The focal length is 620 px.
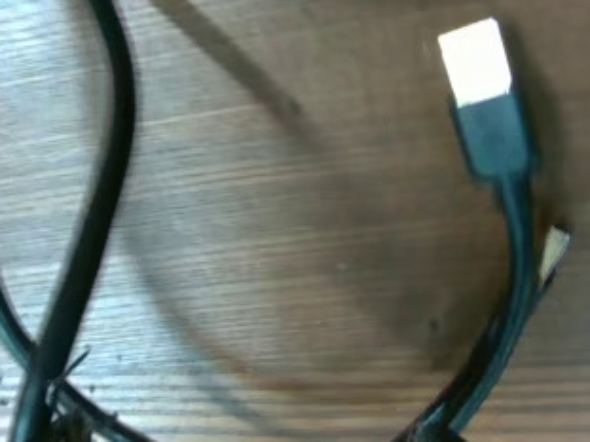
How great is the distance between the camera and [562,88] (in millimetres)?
138

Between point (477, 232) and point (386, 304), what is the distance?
0.03 m

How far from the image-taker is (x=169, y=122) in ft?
0.49

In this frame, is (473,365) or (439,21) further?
(473,365)

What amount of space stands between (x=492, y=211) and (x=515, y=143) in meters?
0.02

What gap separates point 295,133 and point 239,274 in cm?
4.1

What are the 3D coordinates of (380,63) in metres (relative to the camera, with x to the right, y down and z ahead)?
(0.019, -0.035, 0.139)

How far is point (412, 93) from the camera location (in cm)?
14.1

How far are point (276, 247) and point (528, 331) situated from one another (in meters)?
0.07

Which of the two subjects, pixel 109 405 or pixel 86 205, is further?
pixel 109 405

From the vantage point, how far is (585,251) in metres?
0.15

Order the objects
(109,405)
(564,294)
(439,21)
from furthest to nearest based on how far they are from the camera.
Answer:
(109,405) → (564,294) → (439,21)

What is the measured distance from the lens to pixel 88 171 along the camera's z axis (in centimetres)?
15.5

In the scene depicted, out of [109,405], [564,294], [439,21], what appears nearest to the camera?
[439,21]

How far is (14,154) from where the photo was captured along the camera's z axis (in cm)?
15.5

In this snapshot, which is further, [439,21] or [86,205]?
[86,205]

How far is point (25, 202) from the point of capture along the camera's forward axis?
159 millimetres

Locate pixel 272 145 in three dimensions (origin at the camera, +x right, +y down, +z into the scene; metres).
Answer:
(-0.006, -0.018, 0.148)

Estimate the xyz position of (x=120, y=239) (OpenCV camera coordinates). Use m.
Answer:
(-0.047, 0.005, 0.161)

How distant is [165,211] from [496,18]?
8.9 cm

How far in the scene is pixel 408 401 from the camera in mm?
174

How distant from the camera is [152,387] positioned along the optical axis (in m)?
0.18

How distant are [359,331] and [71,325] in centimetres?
8.0
